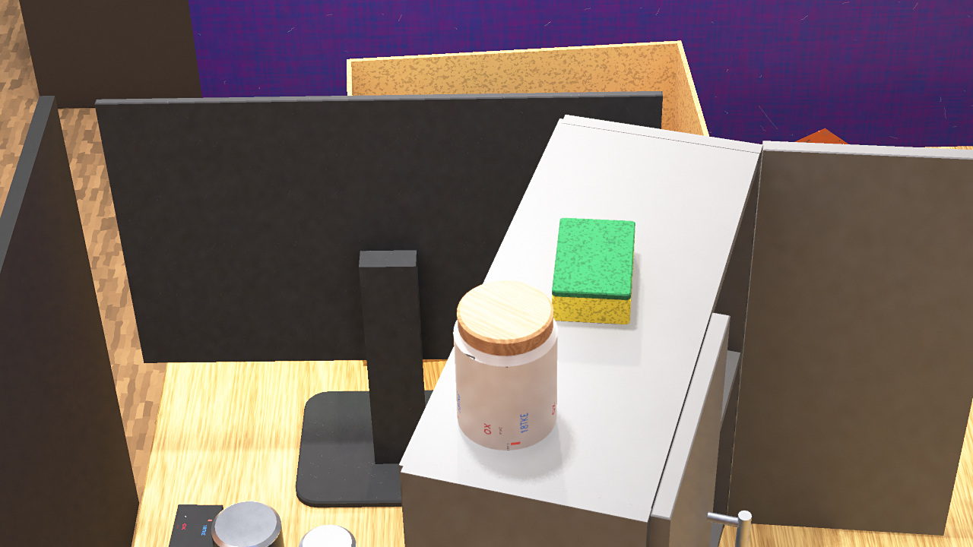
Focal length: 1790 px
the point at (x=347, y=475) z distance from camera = 1.88 metres
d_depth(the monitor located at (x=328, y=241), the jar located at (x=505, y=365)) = 0.54 metres
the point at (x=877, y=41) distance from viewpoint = 2.36 metres
